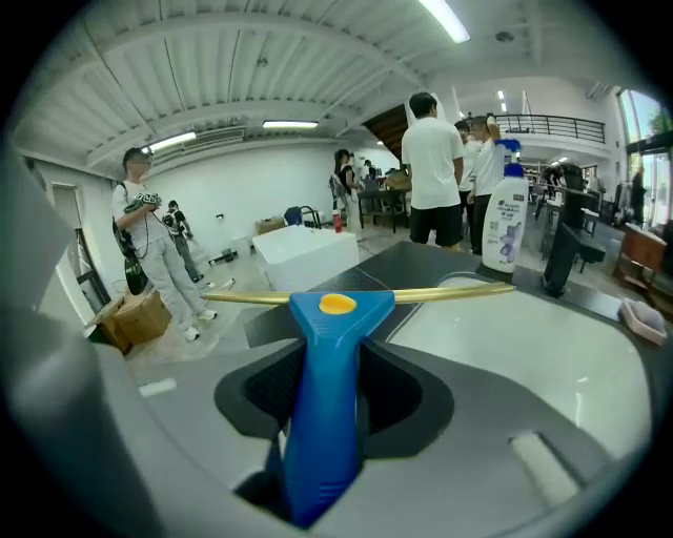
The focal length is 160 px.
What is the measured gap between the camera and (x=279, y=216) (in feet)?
14.22

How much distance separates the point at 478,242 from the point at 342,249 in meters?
1.78

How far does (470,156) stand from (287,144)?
175.29 inches

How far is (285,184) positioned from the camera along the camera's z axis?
13.649ft

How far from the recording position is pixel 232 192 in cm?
353.5

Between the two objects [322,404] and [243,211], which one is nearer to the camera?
[322,404]

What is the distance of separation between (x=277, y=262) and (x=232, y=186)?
392.9 centimetres

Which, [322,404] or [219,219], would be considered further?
[219,219]

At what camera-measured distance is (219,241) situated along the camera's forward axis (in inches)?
144.85

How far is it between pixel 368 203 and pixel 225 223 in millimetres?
3783

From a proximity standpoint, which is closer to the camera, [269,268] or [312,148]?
[269,268]

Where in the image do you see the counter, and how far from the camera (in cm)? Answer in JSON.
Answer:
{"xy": [411, 266], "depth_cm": 34.4}

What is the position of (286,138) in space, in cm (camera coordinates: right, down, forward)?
(-139.4, -343.0, 354.1)

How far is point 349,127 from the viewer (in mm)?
3456

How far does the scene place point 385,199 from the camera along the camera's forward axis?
325.8cm

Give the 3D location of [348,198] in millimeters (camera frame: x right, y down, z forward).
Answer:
(180, -1121, 2567)

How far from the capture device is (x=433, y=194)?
1068mm

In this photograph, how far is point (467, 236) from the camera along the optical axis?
215.5cm

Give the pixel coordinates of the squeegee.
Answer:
(334,315)
